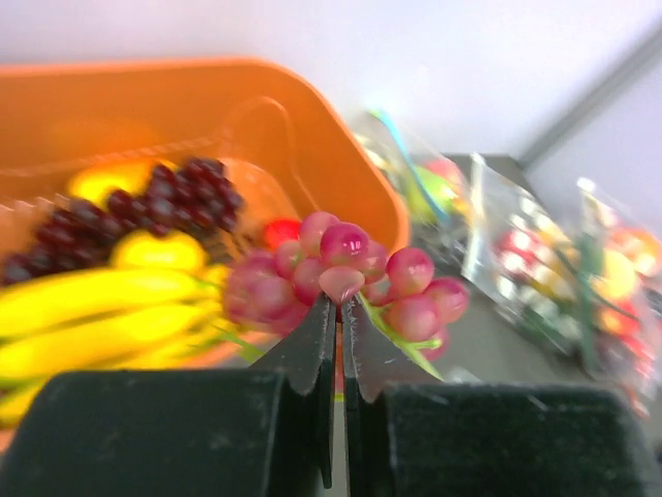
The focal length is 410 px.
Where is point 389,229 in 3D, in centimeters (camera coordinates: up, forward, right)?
(2.0, 40.0, 5.3)

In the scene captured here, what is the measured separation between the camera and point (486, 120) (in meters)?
0.736

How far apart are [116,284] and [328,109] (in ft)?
0.886

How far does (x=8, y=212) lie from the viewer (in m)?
0.391

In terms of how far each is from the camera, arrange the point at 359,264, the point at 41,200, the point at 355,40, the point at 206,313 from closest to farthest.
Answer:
the point at 359,264
the point at 206,313
the point at 41,200
the point at 355,40

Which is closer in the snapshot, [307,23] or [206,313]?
[206,313]

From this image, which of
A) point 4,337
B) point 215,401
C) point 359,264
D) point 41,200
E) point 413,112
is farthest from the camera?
point 413,112

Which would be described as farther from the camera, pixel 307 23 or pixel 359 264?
pixel 307 23

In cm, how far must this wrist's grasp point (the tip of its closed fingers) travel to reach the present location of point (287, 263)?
2.8

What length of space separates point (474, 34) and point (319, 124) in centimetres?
26.9

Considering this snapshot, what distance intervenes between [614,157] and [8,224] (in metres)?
0.936

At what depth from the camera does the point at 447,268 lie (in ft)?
1.866

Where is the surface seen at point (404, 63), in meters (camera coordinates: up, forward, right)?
(0.250, 0.543, 0.093)

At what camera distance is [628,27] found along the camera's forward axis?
24.95 inches

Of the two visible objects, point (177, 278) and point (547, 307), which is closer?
point (177, 278)

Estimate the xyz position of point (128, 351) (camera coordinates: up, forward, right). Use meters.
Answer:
(-0.077, 0.300, -0.155)

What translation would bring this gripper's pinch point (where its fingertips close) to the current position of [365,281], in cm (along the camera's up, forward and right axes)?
(0.7, 0.1, 1.0)

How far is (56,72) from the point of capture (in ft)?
1.056

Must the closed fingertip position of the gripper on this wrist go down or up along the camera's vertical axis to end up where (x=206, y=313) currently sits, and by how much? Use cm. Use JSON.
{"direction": "down", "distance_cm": 3.5}

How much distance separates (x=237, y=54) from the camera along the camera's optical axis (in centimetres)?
44.4

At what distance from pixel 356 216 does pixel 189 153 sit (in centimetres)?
21.6

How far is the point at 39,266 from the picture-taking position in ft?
1.069

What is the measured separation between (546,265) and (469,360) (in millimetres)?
184

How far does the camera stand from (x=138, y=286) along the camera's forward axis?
0.326 metres

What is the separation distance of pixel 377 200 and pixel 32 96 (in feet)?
1.023

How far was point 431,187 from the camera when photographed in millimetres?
560

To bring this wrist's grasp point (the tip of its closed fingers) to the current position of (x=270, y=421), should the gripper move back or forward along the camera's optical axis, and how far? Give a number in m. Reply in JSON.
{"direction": "back", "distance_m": 0.114}
